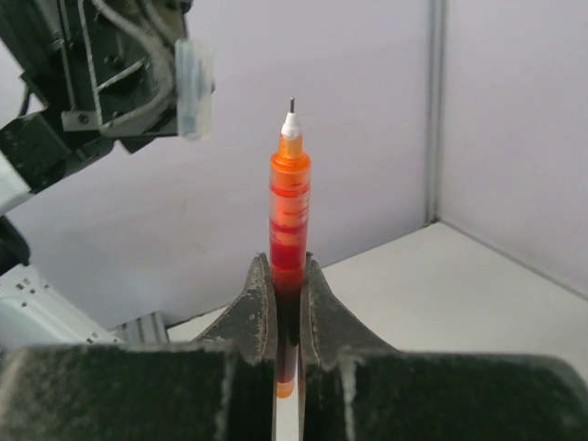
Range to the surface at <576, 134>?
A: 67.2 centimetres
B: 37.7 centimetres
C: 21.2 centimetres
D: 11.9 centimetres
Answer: A
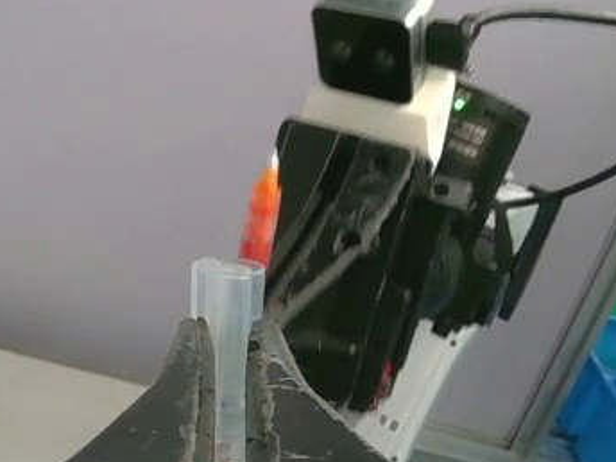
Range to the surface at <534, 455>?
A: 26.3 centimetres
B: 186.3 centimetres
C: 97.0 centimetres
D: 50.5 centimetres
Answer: C
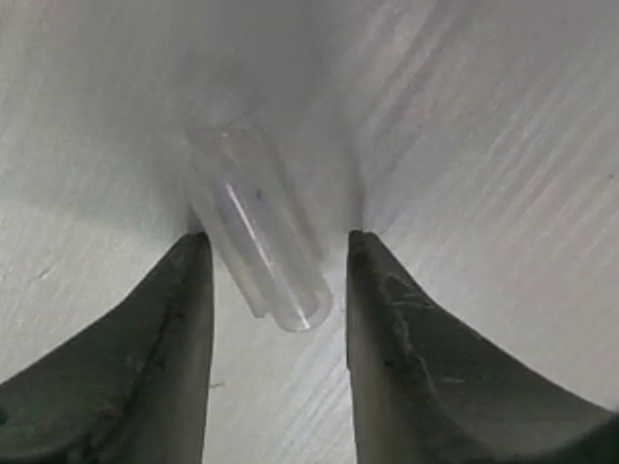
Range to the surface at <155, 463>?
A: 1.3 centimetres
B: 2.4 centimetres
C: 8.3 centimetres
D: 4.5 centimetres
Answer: C
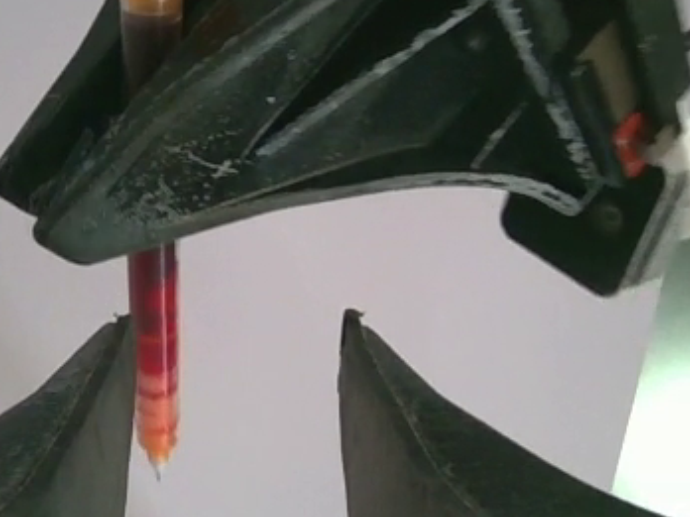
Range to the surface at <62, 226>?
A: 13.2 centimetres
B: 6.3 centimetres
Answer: A
